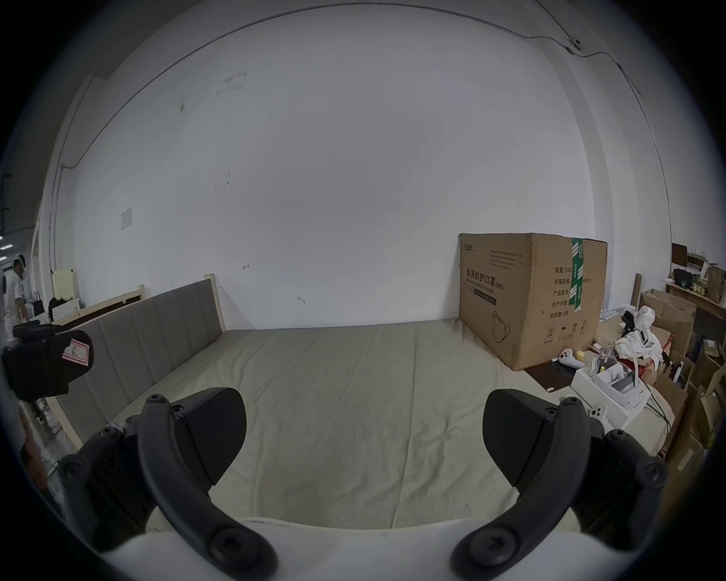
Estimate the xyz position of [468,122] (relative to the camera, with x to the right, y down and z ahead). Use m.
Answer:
(0.643, -1.026, 0.941)

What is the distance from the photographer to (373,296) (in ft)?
3.911

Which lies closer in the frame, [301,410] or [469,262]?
[301,410]

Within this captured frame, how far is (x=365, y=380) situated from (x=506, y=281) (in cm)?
63.4

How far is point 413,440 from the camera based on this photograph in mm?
431

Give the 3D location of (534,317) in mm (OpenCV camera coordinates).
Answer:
(587, 91, 580)

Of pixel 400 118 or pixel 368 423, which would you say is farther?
pixel 400 118

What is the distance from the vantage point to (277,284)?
1.178 m

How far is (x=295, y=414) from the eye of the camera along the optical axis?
21.11 inches

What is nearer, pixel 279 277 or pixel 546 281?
pixel 546 281

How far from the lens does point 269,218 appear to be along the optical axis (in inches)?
43.14

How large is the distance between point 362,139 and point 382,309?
97.2cm

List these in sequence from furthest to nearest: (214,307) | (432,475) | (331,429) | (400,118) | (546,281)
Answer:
(214,307)
(400,118)
(546,281)
(331,429)
(432,475)

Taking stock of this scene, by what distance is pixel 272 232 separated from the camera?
43.84 inches

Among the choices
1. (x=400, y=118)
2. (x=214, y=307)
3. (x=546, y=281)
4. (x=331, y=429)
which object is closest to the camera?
(x=331, y=429)

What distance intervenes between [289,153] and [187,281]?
3.551ft

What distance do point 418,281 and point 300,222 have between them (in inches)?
28.67

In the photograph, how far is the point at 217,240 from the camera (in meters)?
1.115

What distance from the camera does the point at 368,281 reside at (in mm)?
1175

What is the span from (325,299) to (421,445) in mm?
914

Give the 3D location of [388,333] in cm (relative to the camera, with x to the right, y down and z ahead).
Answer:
(12.8, 21.2, 107.0)

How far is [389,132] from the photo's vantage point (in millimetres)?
984

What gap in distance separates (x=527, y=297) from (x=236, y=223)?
1.456 meters
